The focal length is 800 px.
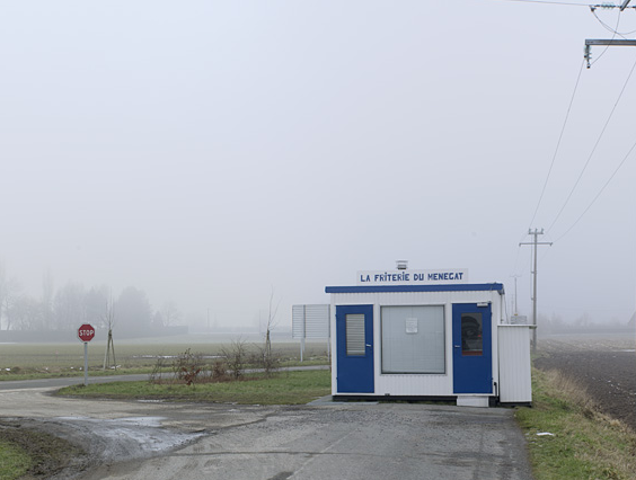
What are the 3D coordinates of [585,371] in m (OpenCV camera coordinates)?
(15.29, 7.53, 45.76)

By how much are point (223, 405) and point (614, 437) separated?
9181mm

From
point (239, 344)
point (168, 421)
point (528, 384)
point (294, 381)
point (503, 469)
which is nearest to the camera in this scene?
point (503, 469)

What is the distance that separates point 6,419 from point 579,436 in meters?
11.2

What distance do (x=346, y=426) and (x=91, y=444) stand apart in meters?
4.59

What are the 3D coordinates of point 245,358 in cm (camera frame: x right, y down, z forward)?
(-345, 565, 3752)

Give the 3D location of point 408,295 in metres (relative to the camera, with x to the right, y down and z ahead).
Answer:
(2.29, 1.42, 20.18)

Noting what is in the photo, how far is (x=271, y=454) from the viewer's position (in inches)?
453

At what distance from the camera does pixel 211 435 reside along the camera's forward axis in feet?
44.4

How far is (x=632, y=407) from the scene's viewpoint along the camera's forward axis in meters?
24.8

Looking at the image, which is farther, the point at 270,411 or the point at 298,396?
the point at 298,396

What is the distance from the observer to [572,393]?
24922 mm

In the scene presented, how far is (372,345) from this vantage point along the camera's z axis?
2037 cm

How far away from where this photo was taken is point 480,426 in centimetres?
1507

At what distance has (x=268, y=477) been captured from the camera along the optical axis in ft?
32.4

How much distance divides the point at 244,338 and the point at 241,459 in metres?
32.3

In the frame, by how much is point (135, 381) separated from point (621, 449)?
20647 millimetres

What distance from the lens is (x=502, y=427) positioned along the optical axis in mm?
15038

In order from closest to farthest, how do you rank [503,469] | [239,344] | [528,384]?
[503,469] → [528,384] → [239,344]

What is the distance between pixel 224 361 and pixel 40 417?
51.2 ft

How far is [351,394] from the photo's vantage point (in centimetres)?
2044

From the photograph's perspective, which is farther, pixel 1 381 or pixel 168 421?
pixel 1 381

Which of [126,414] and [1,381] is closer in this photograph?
[126,414]
